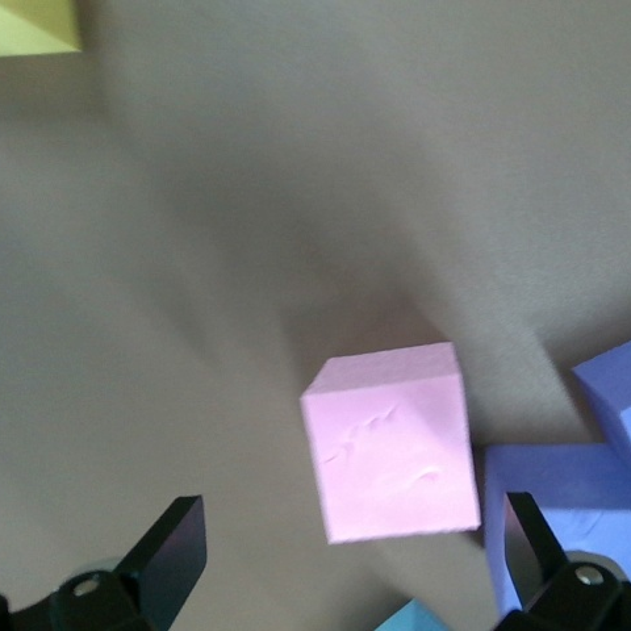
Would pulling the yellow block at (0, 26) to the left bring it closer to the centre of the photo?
no
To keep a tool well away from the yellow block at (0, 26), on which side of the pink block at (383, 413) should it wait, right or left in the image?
right
